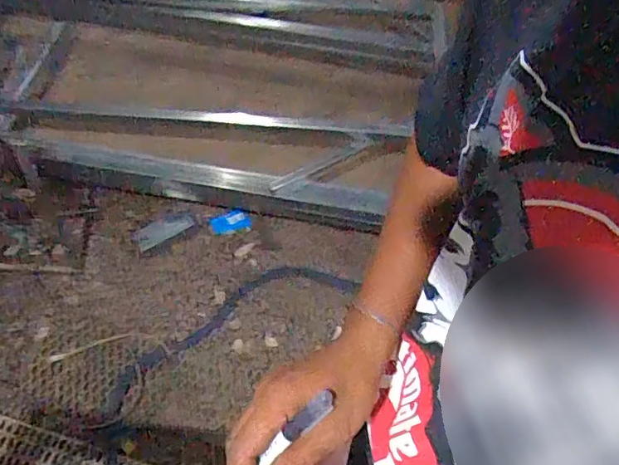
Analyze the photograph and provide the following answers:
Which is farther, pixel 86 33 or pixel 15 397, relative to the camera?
pixel 86 33

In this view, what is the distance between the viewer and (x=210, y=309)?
1.47 m

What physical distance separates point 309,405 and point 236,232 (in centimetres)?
123.5

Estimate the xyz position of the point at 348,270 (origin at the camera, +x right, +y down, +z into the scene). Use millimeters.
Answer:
(117, 115, 1584)

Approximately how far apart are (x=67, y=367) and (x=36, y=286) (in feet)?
0.89

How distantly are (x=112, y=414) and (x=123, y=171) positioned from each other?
2.086ft

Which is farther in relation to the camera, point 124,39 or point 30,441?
point 124,39

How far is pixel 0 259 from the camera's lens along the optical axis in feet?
4.92

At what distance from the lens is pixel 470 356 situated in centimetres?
32.2

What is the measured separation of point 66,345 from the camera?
1.39m

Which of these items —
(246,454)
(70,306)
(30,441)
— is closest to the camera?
(246,454)

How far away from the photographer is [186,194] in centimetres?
151.8

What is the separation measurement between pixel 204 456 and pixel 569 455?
119.9 centimetres

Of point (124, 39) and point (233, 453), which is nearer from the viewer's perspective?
point (233, 453)

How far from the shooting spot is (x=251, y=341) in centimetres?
144.2

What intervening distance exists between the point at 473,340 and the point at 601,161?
142 millimetres

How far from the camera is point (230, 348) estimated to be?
4.671 feet

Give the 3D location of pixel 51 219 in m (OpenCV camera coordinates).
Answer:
(-0.737, -0.037, 1.490)

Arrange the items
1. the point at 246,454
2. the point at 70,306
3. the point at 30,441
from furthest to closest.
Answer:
the point at 70,306, the point at 30,441, the point at 246,454

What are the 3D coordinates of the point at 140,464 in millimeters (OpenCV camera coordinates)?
(-412, 565, 1269)

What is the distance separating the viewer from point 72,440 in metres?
1.28

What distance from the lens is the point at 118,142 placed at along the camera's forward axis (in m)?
1.52

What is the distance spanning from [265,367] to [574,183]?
4.201 feet
